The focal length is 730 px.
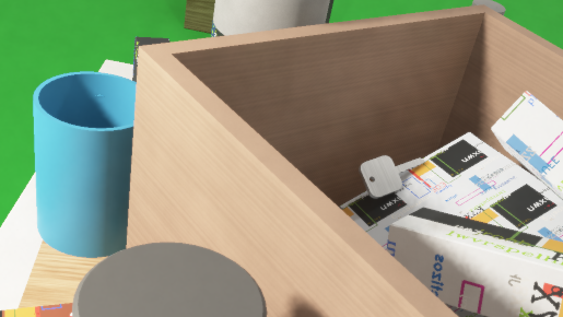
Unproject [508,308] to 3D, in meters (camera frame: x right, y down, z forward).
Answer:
(0.118, 0.078, 0.370)

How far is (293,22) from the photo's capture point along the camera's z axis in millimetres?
479

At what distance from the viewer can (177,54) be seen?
0.418 metres

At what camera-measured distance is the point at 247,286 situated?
303mm

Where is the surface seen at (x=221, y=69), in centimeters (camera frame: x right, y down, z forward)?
(-3.5, -5.3, 44.3)

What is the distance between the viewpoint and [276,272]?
35.1cm

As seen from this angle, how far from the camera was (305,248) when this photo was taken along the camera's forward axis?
327mm

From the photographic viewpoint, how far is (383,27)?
50.8 cm

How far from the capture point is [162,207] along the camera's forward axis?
0.437 metres

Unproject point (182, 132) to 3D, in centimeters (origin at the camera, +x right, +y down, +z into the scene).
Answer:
(-5.3, -1.3, 39.8)

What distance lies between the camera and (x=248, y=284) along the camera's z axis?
0.997ft

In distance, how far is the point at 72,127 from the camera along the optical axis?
18.04 inches
